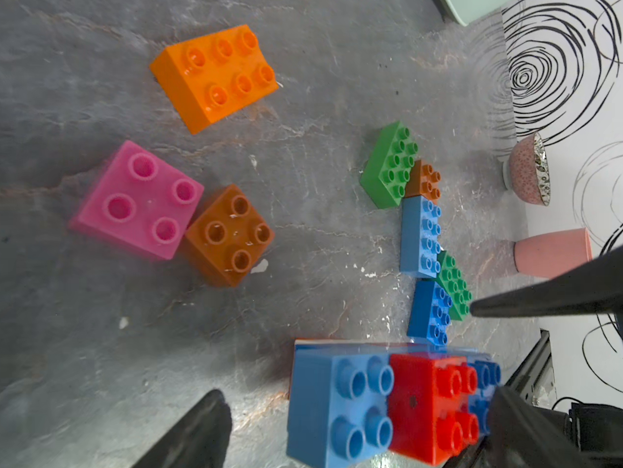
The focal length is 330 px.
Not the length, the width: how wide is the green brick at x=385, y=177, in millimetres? The green brick at x=385, y=177: about 34 millimetres.
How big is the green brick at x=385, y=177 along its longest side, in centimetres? About 6.6 centimetres, I think.
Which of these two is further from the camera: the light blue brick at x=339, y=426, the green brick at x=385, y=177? The green brick.
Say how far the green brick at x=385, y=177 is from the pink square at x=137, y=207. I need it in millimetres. Looks like 163 millimetres.
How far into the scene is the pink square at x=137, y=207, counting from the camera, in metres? That's 0.119 metres.
